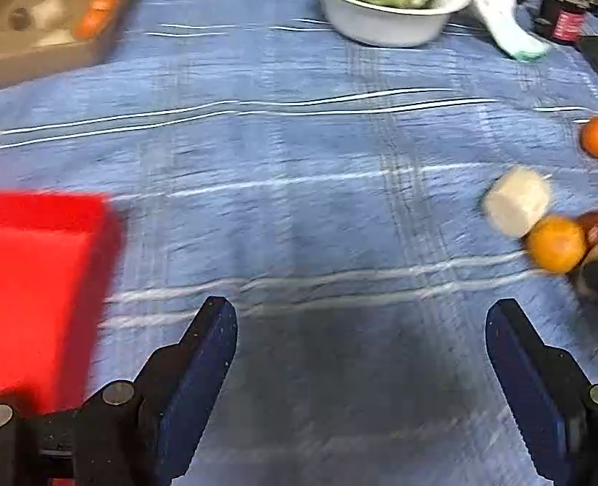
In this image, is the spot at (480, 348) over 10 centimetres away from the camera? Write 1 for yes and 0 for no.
1

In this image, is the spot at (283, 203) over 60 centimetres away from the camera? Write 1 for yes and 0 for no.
0

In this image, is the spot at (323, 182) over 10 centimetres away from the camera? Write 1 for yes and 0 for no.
1

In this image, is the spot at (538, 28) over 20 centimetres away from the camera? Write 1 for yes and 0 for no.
1

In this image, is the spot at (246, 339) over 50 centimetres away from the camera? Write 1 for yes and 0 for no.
0

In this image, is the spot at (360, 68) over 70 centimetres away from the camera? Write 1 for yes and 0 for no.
0

